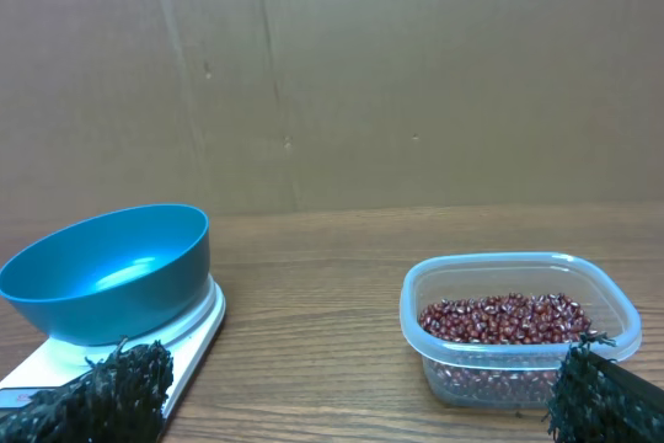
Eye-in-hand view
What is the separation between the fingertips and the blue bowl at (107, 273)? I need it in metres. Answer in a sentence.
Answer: The gap from the gripper tips to the blue bowl at (107, 273) is around 0.420 m.
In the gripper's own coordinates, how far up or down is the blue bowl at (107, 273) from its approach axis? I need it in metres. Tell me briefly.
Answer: Shift 0.152 m down.
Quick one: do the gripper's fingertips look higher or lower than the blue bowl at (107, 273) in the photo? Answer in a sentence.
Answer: The gripper's fingertips are lower in the photo.
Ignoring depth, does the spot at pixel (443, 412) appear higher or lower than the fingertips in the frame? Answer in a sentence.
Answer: In the frame, the spot at pixel (443, 412) appears lower than the fingertips.
